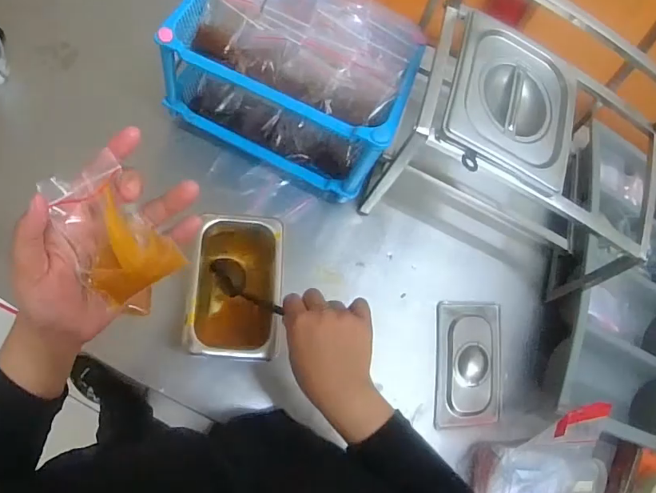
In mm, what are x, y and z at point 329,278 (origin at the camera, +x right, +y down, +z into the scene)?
(2, 43, 672)

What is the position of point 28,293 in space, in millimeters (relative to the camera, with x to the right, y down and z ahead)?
(-179, 33, 258)

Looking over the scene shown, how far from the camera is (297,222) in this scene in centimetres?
70.2

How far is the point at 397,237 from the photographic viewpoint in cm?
72.8

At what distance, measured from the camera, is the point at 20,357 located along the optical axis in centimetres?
27.8

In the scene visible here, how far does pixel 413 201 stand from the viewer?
75.8cm

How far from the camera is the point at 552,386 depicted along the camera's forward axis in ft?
2.33

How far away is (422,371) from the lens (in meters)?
0.67

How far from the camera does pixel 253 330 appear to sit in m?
0.64

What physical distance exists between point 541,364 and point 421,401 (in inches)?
8.64

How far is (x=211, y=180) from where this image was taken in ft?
2.23

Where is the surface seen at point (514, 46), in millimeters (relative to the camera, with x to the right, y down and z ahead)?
(244, -223, 534)

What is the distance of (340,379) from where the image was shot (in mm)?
427
